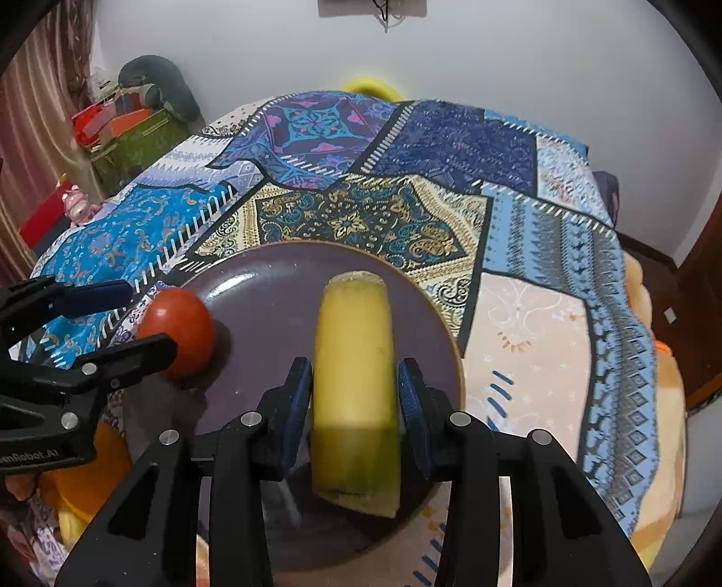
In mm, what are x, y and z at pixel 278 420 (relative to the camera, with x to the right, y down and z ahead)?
(-24, 39, 82)

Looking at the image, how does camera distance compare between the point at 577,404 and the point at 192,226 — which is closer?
the point at 577,404

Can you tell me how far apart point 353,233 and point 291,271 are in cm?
7.6

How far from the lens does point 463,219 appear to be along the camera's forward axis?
230 millimetres

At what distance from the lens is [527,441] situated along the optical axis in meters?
0.066

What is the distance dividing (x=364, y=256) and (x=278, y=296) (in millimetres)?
61

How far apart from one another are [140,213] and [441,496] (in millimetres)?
380

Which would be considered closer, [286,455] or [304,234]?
[286,455]

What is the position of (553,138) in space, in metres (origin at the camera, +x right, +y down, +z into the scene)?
(0.296, -0.237, 0.279)

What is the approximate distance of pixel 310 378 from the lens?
0.382ft

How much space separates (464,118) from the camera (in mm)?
323

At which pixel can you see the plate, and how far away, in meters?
[271, 298], 0.175 meters

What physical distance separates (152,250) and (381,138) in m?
0.309

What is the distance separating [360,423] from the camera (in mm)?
99

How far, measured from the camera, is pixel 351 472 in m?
0.090

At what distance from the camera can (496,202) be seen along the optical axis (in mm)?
242

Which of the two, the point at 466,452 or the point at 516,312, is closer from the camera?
the point at 466,452

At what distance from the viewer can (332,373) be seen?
11.4 cm
